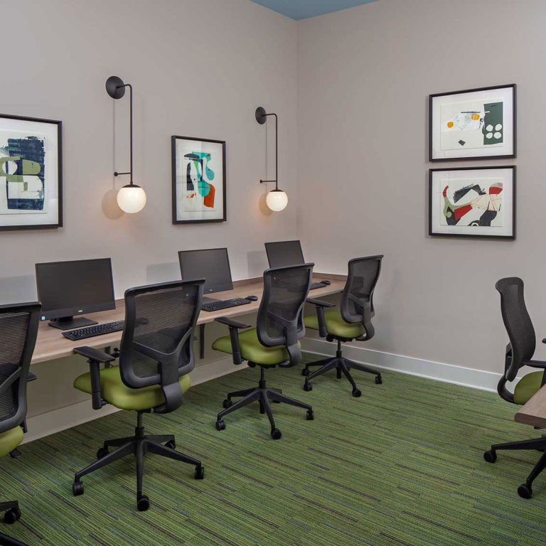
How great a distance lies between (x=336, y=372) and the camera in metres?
3.56

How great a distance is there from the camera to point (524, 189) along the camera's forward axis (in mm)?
3117

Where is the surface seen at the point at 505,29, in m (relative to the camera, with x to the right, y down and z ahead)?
(1.28, -1.35, 3.11)

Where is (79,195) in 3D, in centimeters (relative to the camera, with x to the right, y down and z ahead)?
(-95, -38, 275)

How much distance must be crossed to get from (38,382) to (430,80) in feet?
9.07

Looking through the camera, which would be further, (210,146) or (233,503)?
(210,146)

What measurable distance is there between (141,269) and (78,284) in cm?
55

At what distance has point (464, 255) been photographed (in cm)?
336

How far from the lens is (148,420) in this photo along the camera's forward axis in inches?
111

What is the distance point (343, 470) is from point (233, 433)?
60cm

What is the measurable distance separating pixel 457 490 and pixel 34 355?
5.50 ft

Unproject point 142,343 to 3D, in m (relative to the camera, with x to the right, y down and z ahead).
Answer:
(-0.48, 0.26, 2.06)

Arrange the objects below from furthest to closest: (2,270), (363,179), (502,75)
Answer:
1. (363,179)
2. (502,75)
3. (2,270)

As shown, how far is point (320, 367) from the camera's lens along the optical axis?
3.48 meters

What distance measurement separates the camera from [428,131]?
344 centimetres

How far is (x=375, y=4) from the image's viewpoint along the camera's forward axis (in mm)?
3598

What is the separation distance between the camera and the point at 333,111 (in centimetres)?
387

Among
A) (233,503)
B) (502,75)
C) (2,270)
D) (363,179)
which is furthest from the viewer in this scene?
(363,179)

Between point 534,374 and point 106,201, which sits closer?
point 534,374

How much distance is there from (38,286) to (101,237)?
529mm

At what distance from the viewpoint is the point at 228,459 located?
7.93 ft

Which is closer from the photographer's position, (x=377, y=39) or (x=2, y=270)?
(x=2, y=270)

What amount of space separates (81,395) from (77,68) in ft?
5.23
